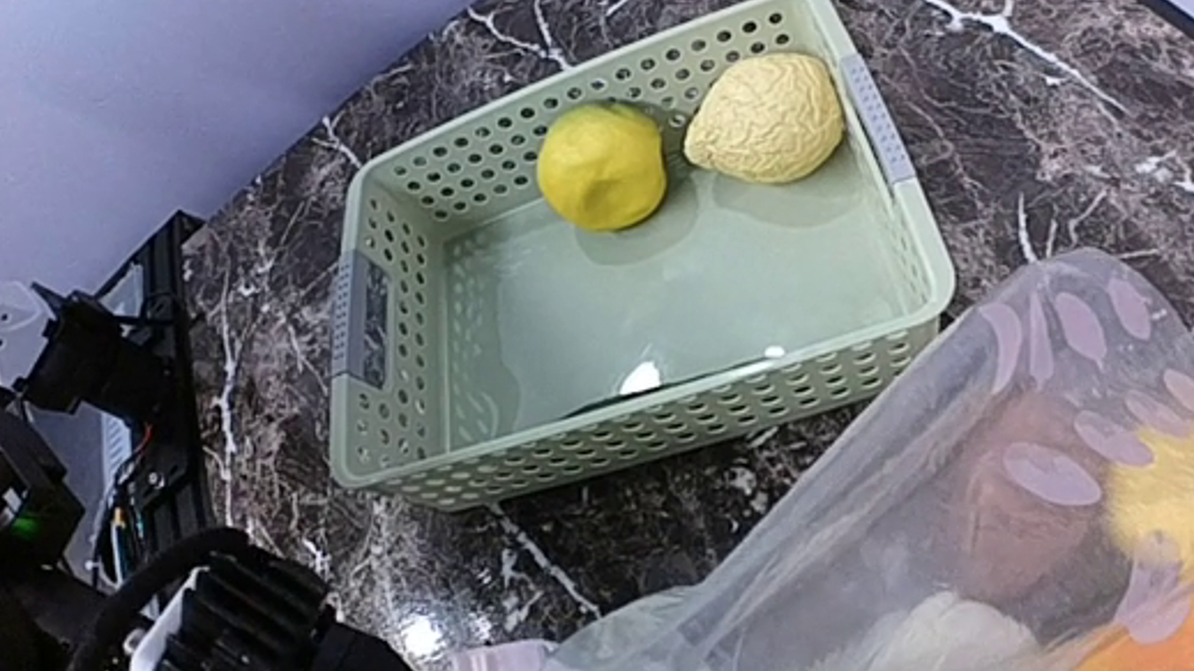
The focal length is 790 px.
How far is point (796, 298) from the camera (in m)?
0.398
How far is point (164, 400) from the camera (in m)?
0.562
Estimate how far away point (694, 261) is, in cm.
43.1
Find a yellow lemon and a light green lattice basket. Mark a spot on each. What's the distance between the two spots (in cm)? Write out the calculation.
Yellow lemon: pixel (600, 167), depth ~ 40.7 cm
Light green lattice basket: pixel (503, 337), depth ~ 46.1 cm
Offset in the image plane ~ 10.7 cm
Depth offset = 46.1 - 40.7 = 5.4 cm
Straight-line distance = sqrt(offset in the image plane**2 + depth offset**2) = sqrt(10.7**2 + 5.4**2) = 12.0 cm
